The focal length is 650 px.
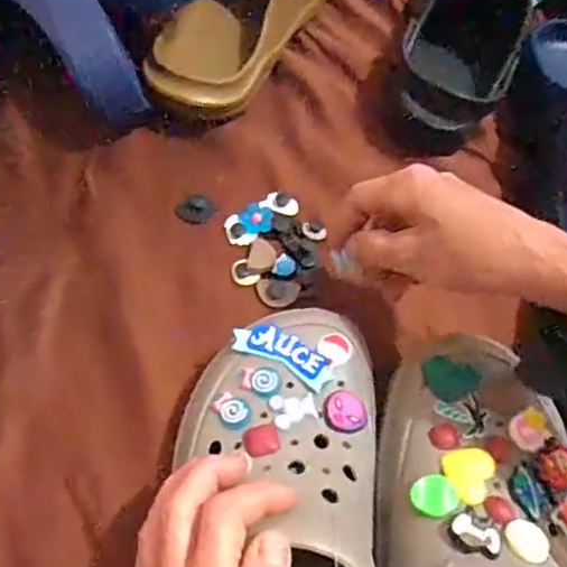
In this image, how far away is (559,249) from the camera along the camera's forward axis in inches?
11.97

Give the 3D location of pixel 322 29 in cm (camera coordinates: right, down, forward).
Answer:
(3.7, -24.4, 62.3)

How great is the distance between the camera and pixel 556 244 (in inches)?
12.04

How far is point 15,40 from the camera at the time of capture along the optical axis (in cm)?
48.9

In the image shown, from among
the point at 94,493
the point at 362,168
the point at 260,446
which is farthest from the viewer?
the point at 362,168

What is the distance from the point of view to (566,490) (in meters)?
0.366

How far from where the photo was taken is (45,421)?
421 mm

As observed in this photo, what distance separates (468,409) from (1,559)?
0.928 feet

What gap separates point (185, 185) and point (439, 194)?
22.9cm

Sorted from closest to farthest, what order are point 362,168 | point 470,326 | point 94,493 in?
1. point 94,493
2. point 470,326
3. point 362,168

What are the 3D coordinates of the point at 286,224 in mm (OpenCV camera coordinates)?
(2, -45, 493)

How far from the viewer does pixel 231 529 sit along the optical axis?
289mm

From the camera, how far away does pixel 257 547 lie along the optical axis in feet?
0.927

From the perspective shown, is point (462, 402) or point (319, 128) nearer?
point (462, 402)

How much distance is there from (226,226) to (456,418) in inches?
8.44

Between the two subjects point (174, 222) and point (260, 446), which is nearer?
point (260, 446)

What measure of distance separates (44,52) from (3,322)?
214 millimetres

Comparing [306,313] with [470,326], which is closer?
[306,313]

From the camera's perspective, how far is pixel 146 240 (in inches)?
19.19

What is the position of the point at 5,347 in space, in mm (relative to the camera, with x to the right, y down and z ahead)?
(-192, 44, 442)

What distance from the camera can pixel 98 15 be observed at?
501mm

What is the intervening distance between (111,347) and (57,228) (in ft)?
0.347

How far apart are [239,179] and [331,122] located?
10.4 centimetres
